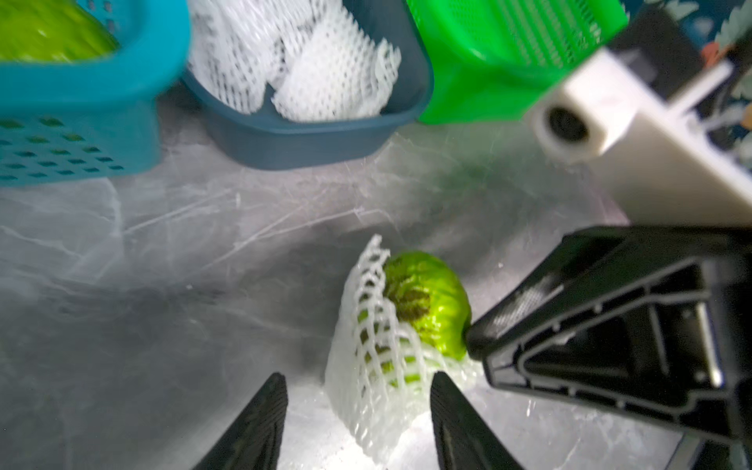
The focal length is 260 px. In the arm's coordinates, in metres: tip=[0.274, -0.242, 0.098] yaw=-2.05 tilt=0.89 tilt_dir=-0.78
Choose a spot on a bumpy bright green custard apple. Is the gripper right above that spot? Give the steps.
Bumpy bright green custard apple: pixel (424, 289)
Where the gripper would land: (317, 367)
Offset right in the image ≈ 0.038 m
Offset up in the image ≈ 0.037 m
Image right, in the arm's axes = (cos(yaw), sin(yaw)) = (cos(-2.05), sin(-2.05)) = (-0.461, -0.887)
Image up, in the arm's axes = (-sin(yaw), cos(yaw)) = (0.887, -0.461)
Move = offset right × image right + offset up × image up = 0.038 × (-0.461, -0.887) + 0.037 × (0.887, -0.461) = (0.015, -0.051) m
Goal = tip + move = (0.274, -0.242) + (0.015, -0.051) = (0.289, -0.293) m
Distance to move = √(0.015² + (-0.051)²) = 0.053 m
Lined up (within 0.02 m)? 0.053 ≥ 0.02, so no
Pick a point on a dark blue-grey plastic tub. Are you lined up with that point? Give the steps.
Dark blue-grey plastic tub: pixel (267, 142)
Where the gripper would land: (317, 367)
Offset right in the image ≈ -0.045 m
Offset up in the image ≈ 0.113 m
Image right, in the arm's axes = (cos(yaw), sin(yaw)) = (cos(-2.05), sin(-2.05)) = (-0.461, -0.887)
Image up, in the arm's axes = (-sin(yaw), cos(yaw)) = (0.887, -0.461)
Move = offset right × image right + offset up × image up = -0.045 × (-0.461, -0.887) + 0.113 × (0.887, -0.461) = (0.121, -0.012) m
Goal = tip + move = (0.274, -0.242) + (0.121, -0.012) = (0.395, -0.254) m
Distance to move = √(0.121² + (-0.012)²) = 0.122 m
Lined up (within 0.02 m)? 0.122 ≥ 0.02, so no
